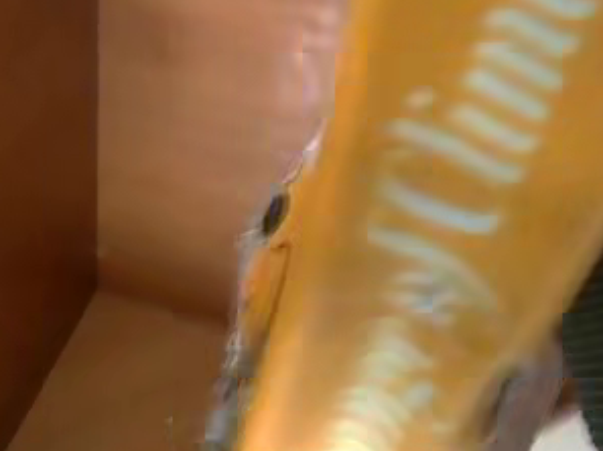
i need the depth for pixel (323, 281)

About 0.078 m

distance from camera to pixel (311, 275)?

About 0.078 m

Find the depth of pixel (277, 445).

About 0.096 m

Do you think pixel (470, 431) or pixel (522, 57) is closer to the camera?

Pixel (522, 57)

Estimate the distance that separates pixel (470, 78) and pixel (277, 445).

About 0.051 m

